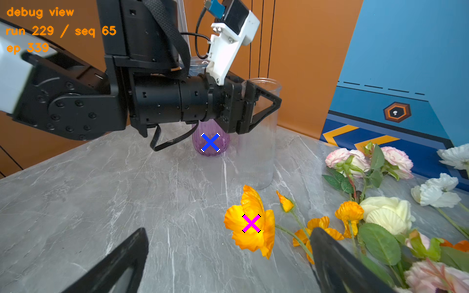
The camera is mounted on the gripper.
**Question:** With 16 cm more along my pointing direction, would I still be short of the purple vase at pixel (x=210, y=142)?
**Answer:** Yes.

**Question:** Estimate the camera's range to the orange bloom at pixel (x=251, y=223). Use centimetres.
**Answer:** About 16 cm from the camera.

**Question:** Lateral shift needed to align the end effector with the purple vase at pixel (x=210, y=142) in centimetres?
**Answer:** 4 cm left, more or less.

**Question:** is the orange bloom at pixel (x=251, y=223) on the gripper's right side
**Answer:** Yes.

